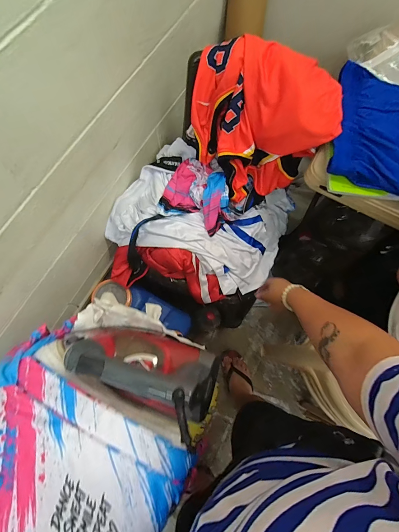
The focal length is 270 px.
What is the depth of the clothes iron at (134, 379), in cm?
42.0
